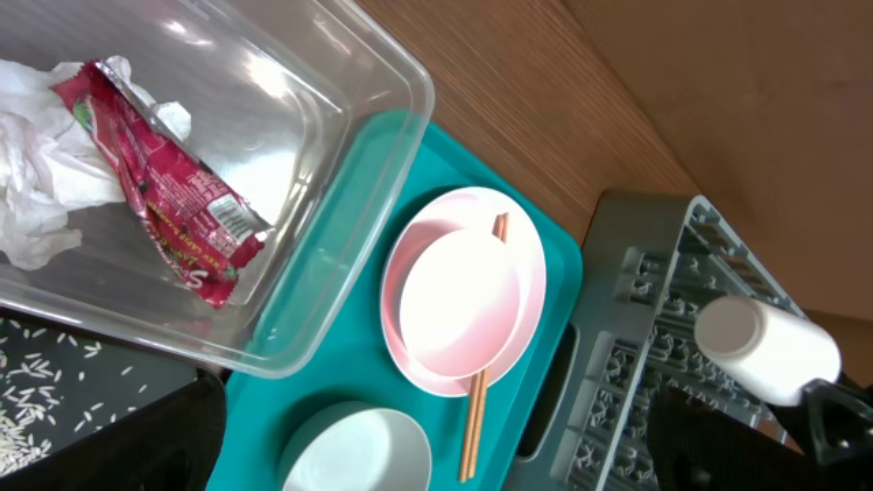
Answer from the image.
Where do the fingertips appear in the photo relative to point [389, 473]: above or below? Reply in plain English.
The fingertips appear above point [389, 473] in the photo.

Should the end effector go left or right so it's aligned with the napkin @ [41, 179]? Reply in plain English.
Left.

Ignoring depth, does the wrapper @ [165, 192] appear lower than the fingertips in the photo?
No.

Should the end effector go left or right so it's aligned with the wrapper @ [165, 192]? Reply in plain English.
Left.

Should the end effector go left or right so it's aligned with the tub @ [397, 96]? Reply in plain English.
Left.

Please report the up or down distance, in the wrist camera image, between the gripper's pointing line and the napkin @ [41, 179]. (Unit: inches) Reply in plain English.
You need 0.3 inches up.

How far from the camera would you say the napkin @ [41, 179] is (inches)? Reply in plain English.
Close to 8.4 inches.

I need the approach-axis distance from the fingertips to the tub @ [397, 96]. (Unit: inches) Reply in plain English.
8.3 inches from the fingertips.

